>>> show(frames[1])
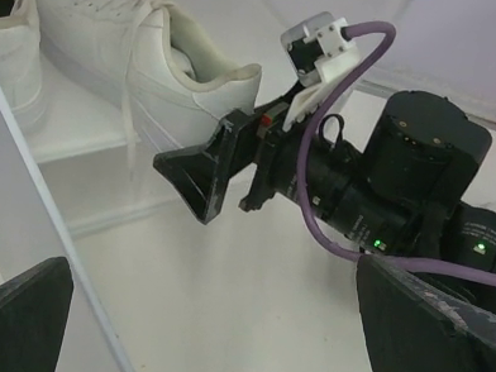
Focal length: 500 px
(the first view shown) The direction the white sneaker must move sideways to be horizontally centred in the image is right.
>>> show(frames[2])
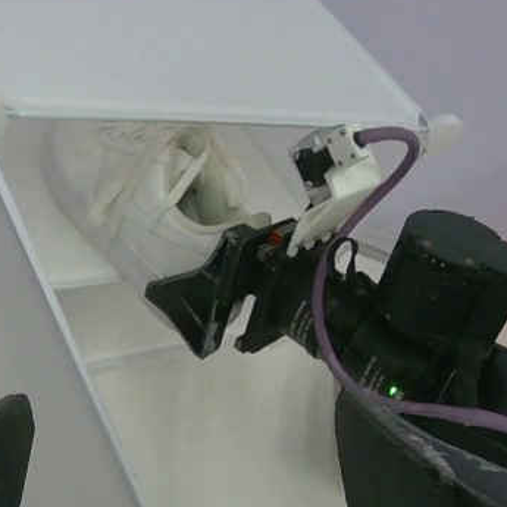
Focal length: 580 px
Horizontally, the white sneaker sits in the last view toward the left.
